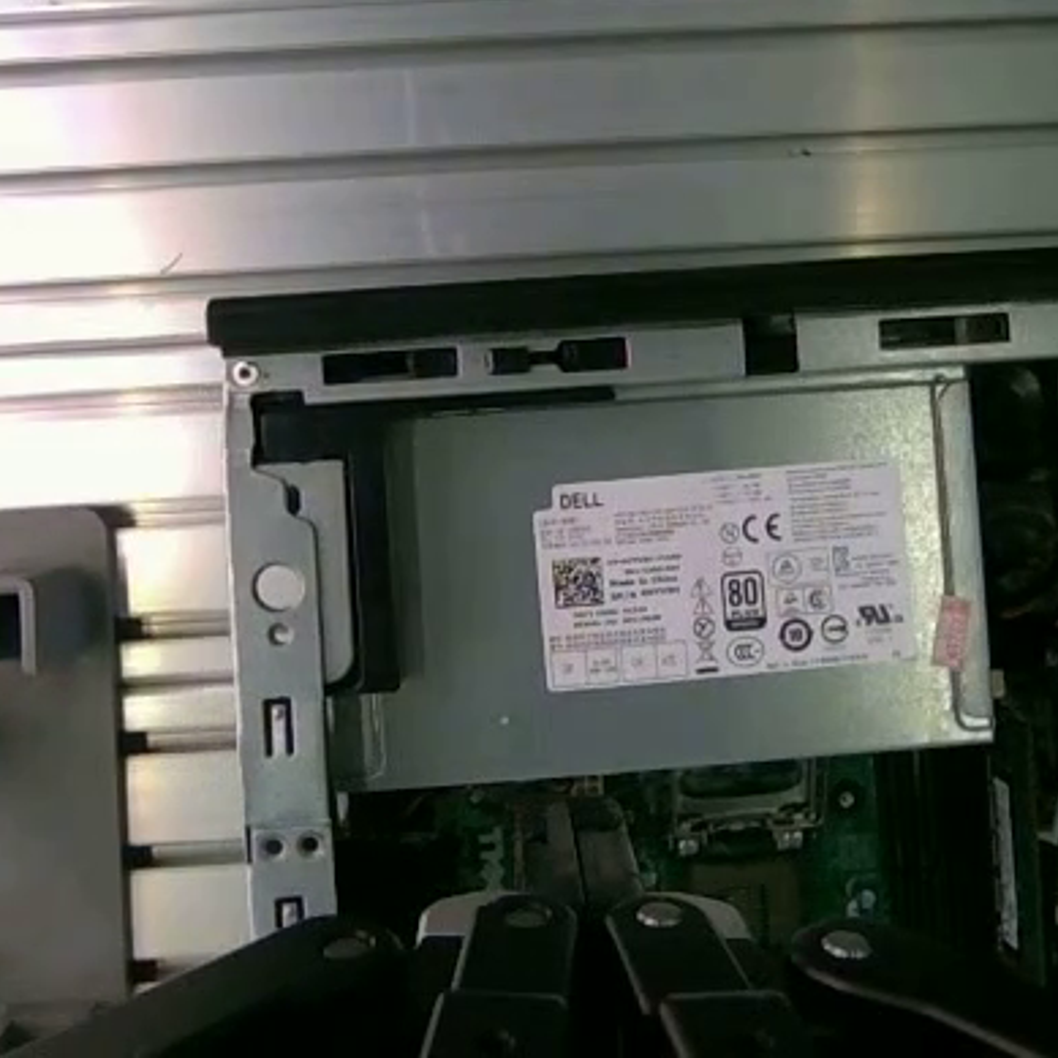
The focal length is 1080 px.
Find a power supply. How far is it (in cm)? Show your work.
Pixel: (673, 594)
Edges: (396, 595), (974, 553)
Apparent span = √((974 − 396)² + (595 − 553)²) = 580 px
Physical span ≈ 12.1 cm
Depth = focal length × physical span / apparent span = 1080 × 12.1 / 580 = 22.5 cm
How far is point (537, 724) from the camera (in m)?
0.222
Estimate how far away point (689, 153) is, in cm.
38.8
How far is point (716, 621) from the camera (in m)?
0.224
